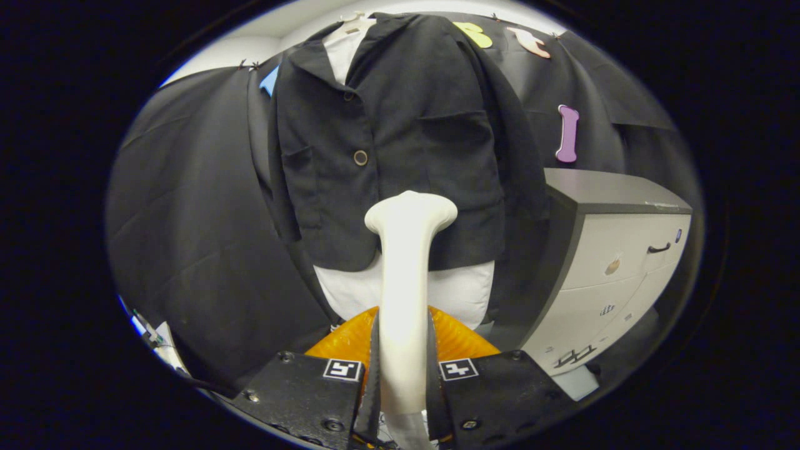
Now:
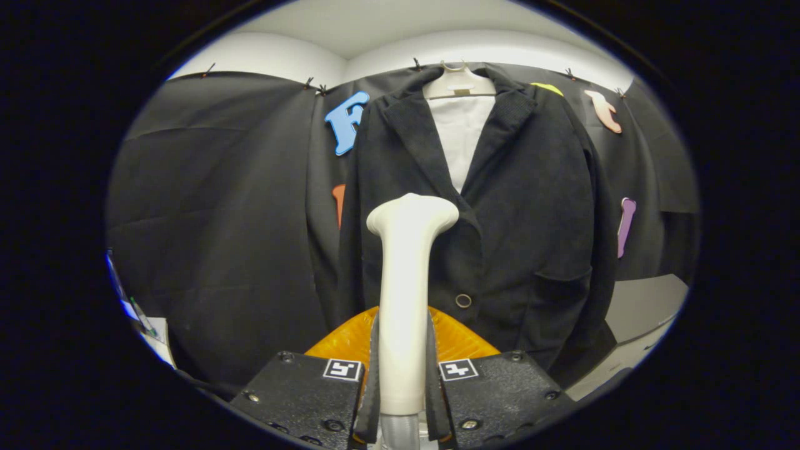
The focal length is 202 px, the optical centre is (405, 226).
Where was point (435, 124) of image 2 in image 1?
[328, 53]
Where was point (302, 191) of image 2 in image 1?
[248, 150]
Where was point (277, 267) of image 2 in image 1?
[238, 223]
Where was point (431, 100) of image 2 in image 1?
[327, 42]
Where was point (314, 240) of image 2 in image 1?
[266, 190]
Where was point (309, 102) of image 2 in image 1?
[244, 78]
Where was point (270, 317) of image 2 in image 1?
[243, 275]
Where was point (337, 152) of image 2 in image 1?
hidden
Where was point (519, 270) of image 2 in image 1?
[400, 121]
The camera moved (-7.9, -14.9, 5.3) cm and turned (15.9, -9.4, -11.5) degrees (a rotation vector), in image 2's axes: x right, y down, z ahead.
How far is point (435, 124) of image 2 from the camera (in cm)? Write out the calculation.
Match in image 1: (328, 53)
Lens distortion: too large to triangulate
Estimated depth ≈ 26.9 cm
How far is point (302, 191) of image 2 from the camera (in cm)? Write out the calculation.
Match in image 1: (248, 150)
Lens distortion: too large to triangulate
Estimated depth ≈ 83.7 cm
